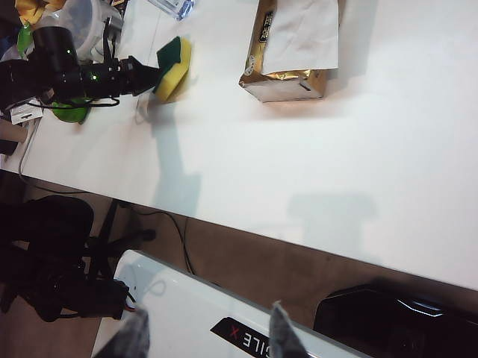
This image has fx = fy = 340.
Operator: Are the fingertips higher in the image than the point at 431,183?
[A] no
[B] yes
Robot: [A] no
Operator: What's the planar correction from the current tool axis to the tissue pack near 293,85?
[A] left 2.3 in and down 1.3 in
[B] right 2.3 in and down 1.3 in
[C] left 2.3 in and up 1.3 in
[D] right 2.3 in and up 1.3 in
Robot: [B] right 2.3 in and down 1.3 in
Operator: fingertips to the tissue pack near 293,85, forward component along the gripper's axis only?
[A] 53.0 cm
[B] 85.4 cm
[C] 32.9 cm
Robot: [C] 32.9 cm
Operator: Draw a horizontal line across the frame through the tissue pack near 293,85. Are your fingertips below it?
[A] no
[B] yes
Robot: [B] yes
